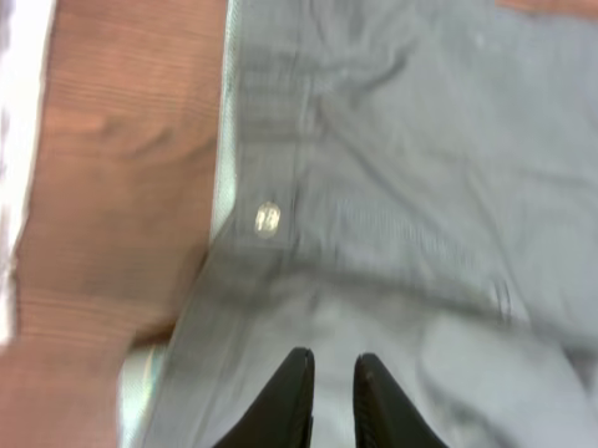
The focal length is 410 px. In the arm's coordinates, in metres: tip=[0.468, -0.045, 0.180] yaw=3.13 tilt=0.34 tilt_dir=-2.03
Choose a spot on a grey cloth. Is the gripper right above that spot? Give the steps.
Grey cloth: at (486, 147)
Spot straight below the gripper: (294, 232)
Gap right in the image ≈ 0.135 m
Gap up in the image ≈ 0.061 m
Image right, in the arm's axes = (cos(yaw), sin(yaw)) = (cos(3.13), sin(3.13)) = (-1.000, 0.012)
Image up, in the arm's axes = (-sin(yaw), cos(yaw)) = (-0.012, -1.000)
Move = gap right × image right + gap up × image up = 0.135 × (-1.000, 0.012) + 0.061 × (-0.012, -1.000) = (-0.136, -0.059) m
Target = tip + move = (0.468, -0.045) + (-0.136, -0.059) = (0.332, -0.104) m
Length of the move = √((-0.136)² + (-0.059)²) = 0.148 m
Lined up (within 0.02 m)? 0.148 ≥ 0.02, so no
